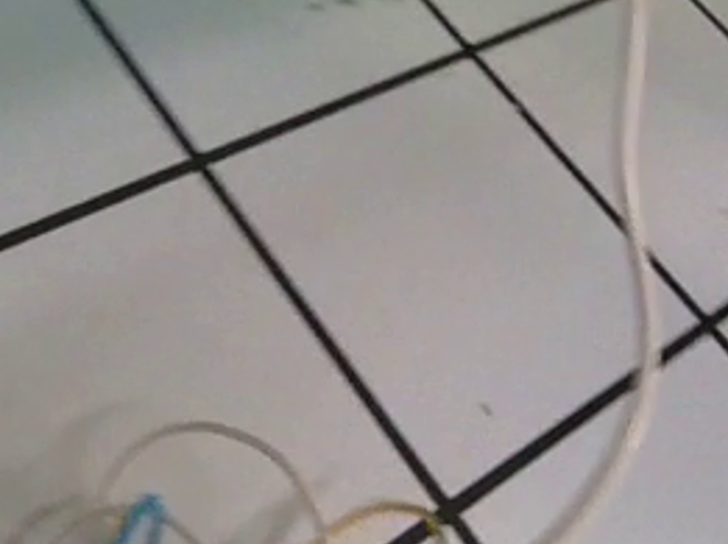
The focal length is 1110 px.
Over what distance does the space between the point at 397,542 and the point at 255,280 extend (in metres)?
0.07

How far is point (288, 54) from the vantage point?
300 millimetres

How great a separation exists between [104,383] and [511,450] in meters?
0.10

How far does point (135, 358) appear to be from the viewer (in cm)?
23.8

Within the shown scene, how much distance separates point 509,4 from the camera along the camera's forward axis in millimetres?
346

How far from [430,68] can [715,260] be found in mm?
95

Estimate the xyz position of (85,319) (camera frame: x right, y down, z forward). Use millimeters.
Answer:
(-61, 10, 238)

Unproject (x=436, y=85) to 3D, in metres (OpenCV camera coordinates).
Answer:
(0.020, -0.053, 0.315)

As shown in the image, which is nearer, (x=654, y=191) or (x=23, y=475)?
(x=23, y=475)

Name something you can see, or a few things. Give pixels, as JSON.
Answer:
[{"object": "whitish cable", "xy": [631, 37]}]

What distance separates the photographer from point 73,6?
11.01 inches

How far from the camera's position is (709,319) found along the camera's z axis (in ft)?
1.01

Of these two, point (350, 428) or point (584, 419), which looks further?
point (584, 419)

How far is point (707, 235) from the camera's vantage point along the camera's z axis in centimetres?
32.4

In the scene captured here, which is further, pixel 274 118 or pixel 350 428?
pixel 274 118

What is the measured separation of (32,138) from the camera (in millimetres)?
255

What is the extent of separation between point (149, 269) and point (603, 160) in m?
0.14

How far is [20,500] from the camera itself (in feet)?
0.70
